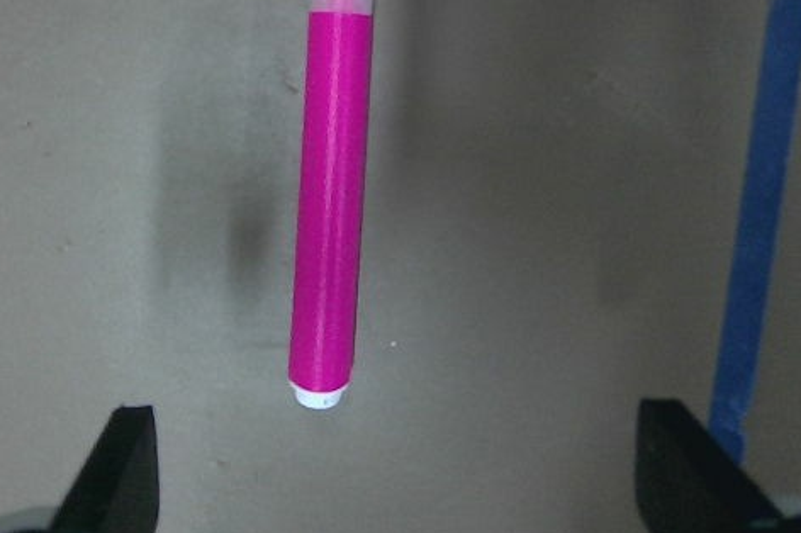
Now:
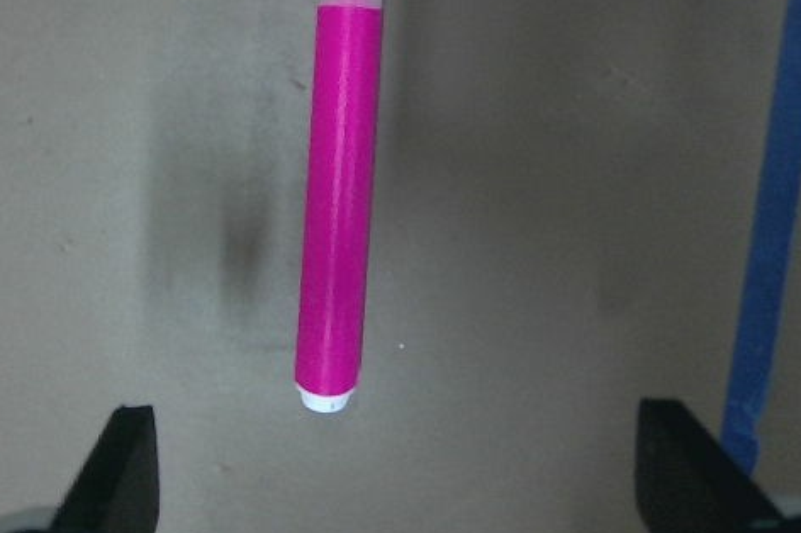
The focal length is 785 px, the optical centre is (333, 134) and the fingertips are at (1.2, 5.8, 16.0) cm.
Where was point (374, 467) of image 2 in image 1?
[367, 462]
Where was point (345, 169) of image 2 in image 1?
[336, 171]
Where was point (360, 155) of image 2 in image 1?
[351, 157]
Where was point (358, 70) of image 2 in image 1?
[349, 74]
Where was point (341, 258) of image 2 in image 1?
[333, 257]
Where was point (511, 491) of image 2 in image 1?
[504, 488]
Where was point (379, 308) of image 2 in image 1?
[372, 306]
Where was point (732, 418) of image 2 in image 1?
[718, 414]
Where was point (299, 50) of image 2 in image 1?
[292, 54]
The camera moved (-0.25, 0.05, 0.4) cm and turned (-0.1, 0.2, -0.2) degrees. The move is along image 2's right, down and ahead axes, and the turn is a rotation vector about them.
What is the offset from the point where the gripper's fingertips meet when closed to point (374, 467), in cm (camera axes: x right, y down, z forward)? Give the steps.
Same point in image 1: (367, 462)
Lens distortion: small
Corrected for the turn = (367, 462) rotated by (0.1, -0.2, 0.2) degrees = (363, 460)
Parallax in x = 363 - 374 = -11 px
Pixels from centre = 363 - 333 = 30 px
Depth = (focal length × move right - pixels from centre × move ahead) / parallax = (785 × (-0.25) - 30 × 0.4) / (-11) = (-196.25 - 12) / (-11) = -208.25 / (-11) = 18.9 cm
Right of the camera = (x - centre x) × depth / focal length = (374 - 333) × 18.9 / 785 = 1.0 cm
Down from the camera = (y - centre y) × depth / focal length = (467 - 134) × 18.9 / 785 = 8.0 cm
Offset = (right, down, depth) - fingertips = (1.0, 8.0, 18.9) - (1.2, 5.8, 16.0) = (-0.2, 2.2, 2.9) cm
Between the fingers? no
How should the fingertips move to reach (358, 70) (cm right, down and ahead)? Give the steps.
Same point in image 1: (349, 74)
Lens distortion: small
Corrected for the turn = (349, 74) rotated by (0.1, -0.2, 0.2) degrees = (346, 73)
Parallax in x = 346 - 358 = -12 px
Pixels from centre = 346 - 333 = 13 px
Depth = (focal length × move right - pixels from centre × move ahead) / parallax = (785 × (-0.25) - 13 × 0.4) / (-12) = (-196.25 - 5.2) / (-12) = -201.45 / (-12) = 16.8 cm
Right of the camera = (x - centre x) × depth / focal length = (358 - 333) × 16.8 / 785 = 0.5 cm
Down from the camera = (y - centre y) × depth / focal length = (70 - 134) × 16.8 / 785 = -1.4 cm
Offset = (right, down, depth) - fingertips = (0.5, -1.4, 16.8) - (1.2, 5.8, 16.0) = (-0.7, -7.2, 0.8) cm
Between the fingers? no
